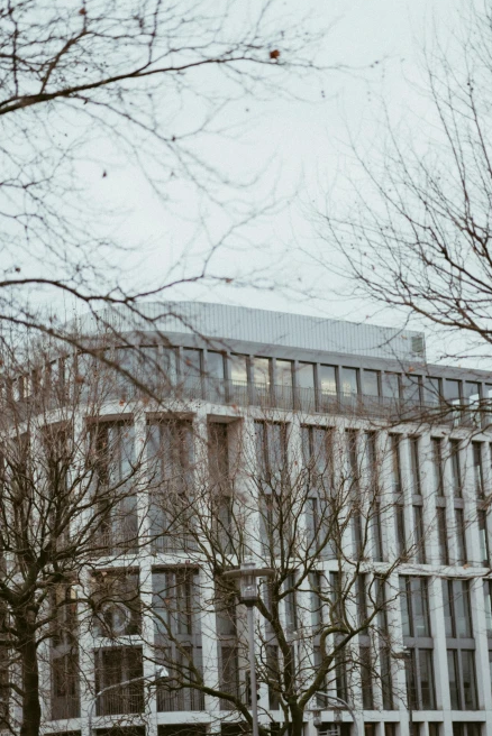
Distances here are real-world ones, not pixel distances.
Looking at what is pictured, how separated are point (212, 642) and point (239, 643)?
23401 millimetres

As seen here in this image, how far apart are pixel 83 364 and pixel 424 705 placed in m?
38.1

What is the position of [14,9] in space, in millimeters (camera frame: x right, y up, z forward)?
(-1577, 2439, 8582)

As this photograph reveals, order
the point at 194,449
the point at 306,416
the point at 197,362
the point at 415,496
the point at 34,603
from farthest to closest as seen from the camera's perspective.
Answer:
the point at 415,496, the point at 306,416, the point at 194,449, the point at 34,603, the point at 197,362

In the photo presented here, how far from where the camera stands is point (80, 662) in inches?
1233

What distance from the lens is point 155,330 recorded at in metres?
8.04

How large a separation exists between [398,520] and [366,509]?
83.9 ft

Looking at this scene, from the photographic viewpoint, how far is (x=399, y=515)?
57.6m

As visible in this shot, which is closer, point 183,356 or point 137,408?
point 183,356

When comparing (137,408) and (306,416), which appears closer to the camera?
(137,408)

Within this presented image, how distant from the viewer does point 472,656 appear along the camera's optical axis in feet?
197

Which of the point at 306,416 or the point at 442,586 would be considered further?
the point at 442,586

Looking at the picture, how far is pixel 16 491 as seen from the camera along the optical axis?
2204 cm

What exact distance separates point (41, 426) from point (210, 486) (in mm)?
6110

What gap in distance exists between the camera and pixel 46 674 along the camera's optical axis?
31333mm

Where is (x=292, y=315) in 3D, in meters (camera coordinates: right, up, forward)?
(2.18, 2.44, 59.13)

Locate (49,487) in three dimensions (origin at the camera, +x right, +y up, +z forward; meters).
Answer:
(-3.38, -2.06, 21.87)

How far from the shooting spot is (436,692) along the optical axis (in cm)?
5807

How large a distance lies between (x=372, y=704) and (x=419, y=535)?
7446 mm

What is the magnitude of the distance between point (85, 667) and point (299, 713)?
14.9 meters

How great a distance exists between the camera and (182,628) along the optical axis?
51.3m

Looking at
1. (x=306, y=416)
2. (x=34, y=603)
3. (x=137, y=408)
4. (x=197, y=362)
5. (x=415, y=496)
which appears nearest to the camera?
(x=197, y=362)

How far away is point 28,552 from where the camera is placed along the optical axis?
1974 centimetres
